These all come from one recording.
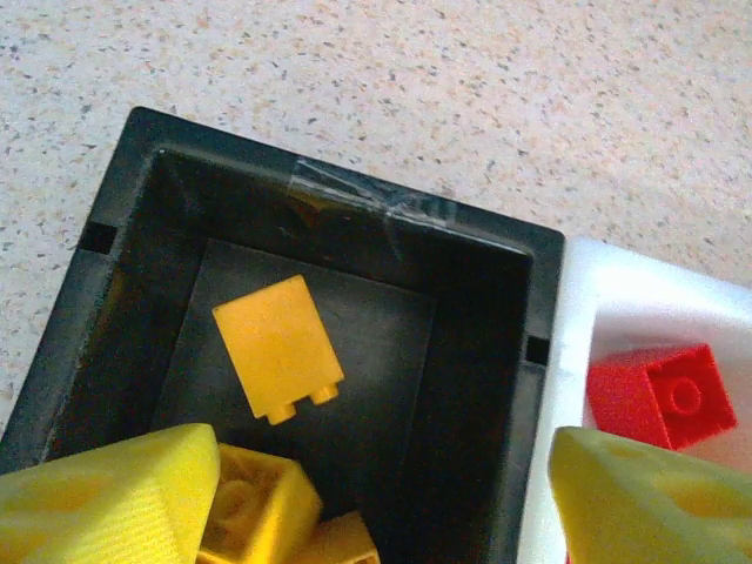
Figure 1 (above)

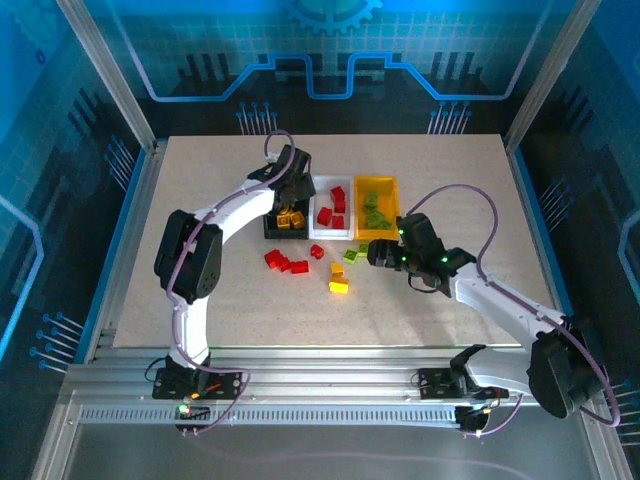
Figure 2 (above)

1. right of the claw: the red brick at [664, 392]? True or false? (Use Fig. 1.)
true
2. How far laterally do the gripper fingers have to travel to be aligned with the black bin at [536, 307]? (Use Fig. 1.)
1.6 in right
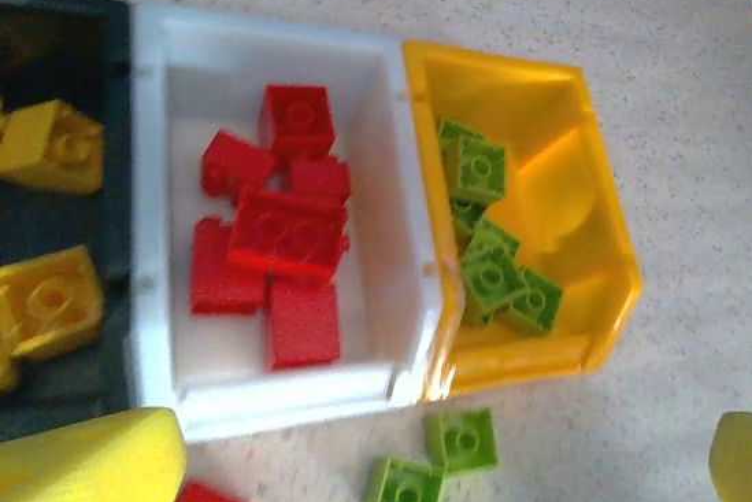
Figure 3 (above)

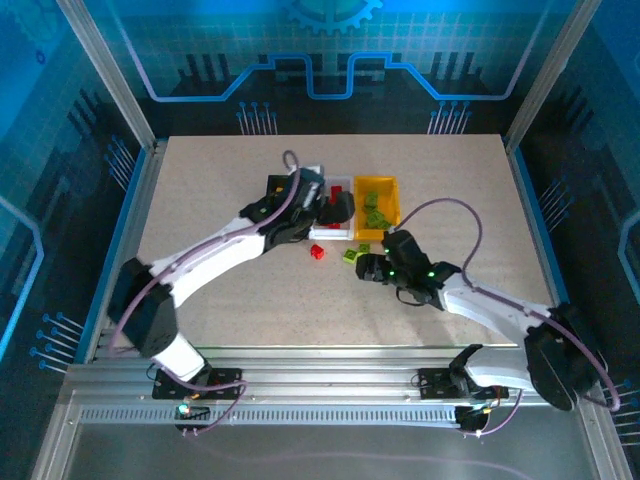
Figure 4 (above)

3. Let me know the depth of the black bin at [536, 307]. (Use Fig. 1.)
4.8 in
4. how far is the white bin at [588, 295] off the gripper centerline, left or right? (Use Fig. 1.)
2.2 in right
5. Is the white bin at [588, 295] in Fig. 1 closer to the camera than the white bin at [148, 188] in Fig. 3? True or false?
true
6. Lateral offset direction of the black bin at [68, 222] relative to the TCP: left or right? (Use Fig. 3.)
left
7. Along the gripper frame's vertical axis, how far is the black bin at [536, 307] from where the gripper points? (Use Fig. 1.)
0.4 in up
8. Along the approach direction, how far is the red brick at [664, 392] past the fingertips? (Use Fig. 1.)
2.5 in
